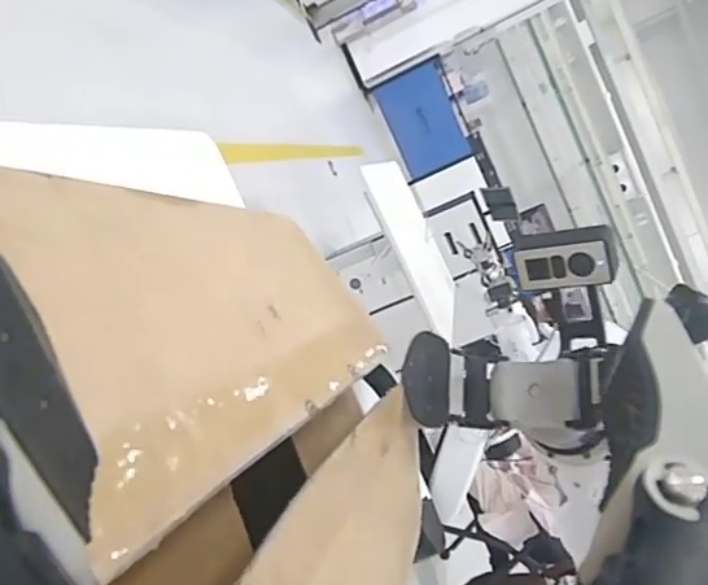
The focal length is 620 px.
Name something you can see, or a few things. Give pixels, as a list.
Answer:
- box [104, 262]

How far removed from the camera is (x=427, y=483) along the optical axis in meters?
2.251

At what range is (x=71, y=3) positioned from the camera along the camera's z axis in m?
1.898

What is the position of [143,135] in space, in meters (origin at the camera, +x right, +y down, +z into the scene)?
(-0.216, -0.161, 0.621)

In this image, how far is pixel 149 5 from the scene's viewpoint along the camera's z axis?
246.6cm

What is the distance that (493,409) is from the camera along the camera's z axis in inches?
15.95

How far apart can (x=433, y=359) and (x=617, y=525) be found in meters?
0.306

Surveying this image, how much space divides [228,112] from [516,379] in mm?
2773

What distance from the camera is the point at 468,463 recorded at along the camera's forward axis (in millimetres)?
2206

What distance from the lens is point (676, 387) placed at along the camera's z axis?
0.342 feet

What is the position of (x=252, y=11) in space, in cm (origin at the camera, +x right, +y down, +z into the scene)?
(-66.3, -184.4, 395.7)

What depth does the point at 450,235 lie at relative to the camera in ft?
10.562

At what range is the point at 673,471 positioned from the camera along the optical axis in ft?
0.283
